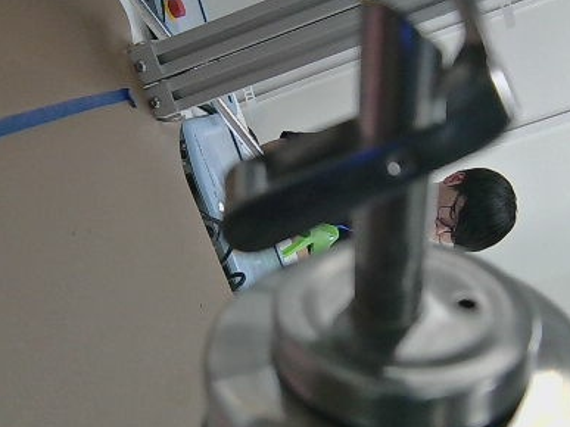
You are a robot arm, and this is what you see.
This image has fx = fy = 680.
Operator: distance camera the spot at pixel (470, 114)
1: 14.5 centimeters 2: 26.4 centimeters 3: 48.1 centimeters
Robot: 1
Operator: From the viewpoint of this shot, is the spot at pixel (373, 117) under 6.6 centimeters away?
1: Yes 2: No
Robot: 2
Operator: What depth does the camera see the spot at pixel (483, 327) at?
1: 3.4 centimeters 2: 7.2 centimeters 3: 15.2 centimeters 4: 1.6 centimeters
Robot: 3
Operator: Which of these two is further from the camera: the spot at pixel (310, 177), the spot at pixel (99, 295)?
1: the spot at pixel (99, 295) 2: the spot at pixel (310, 177)
Robot: 1
Operator: Distance of the spot at pixel (109, 105) from the lens?
1: 52.8 centimeters 2: 35.2 centimeters
Robot: 1
